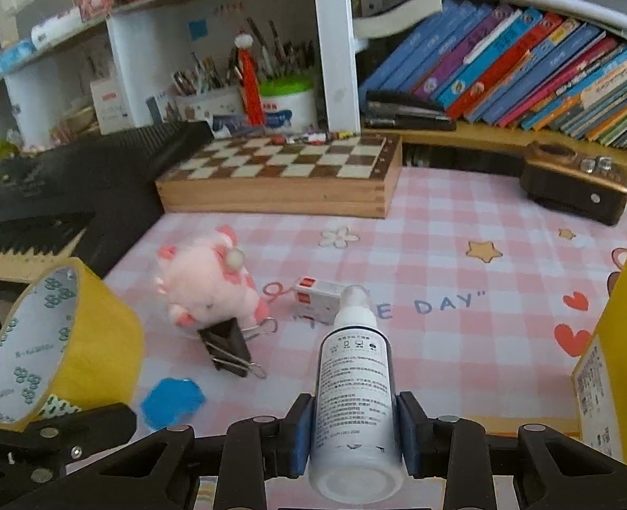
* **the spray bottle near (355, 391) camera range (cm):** 12.4
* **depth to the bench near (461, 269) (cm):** 33.2
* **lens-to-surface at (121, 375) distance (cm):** 14.5
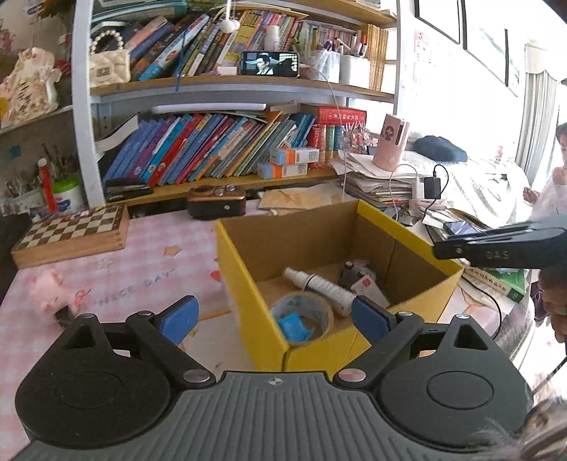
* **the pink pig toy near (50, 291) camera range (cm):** 24.2
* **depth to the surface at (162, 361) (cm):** 6.4
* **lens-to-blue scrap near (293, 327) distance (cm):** 30.2
